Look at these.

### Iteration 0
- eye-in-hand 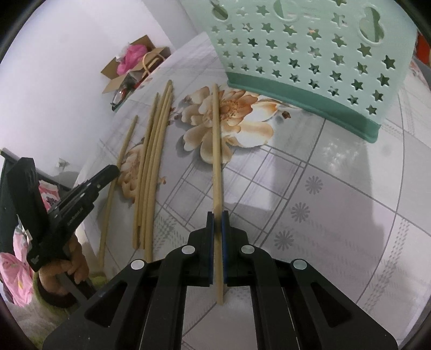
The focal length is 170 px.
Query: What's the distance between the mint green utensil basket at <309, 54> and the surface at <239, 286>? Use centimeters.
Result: ~17.9 cm
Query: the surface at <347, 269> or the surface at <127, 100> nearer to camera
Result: the surface at <347, 269>
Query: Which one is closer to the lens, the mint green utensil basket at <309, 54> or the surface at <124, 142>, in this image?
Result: the mint green utensil basket at <309, 54>

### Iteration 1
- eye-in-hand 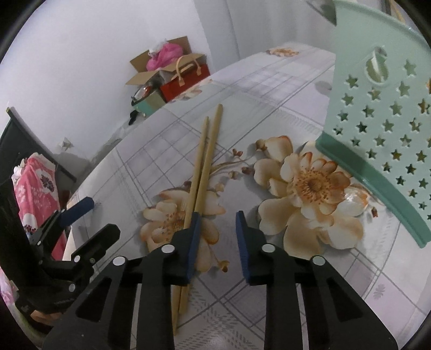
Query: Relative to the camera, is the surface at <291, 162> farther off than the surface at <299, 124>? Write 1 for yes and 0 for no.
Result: 0
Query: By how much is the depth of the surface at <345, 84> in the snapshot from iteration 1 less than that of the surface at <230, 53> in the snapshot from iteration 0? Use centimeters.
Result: 6.1 cm
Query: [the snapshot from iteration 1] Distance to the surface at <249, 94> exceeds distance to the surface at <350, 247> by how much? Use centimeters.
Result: ~15.0 cm
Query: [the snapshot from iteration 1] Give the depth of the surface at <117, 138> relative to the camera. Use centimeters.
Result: ~105.8 cm
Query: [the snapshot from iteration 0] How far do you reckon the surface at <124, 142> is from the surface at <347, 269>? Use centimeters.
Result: ~29.7 cm
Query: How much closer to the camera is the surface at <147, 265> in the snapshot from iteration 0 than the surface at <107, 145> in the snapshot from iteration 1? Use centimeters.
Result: 100.3 cm
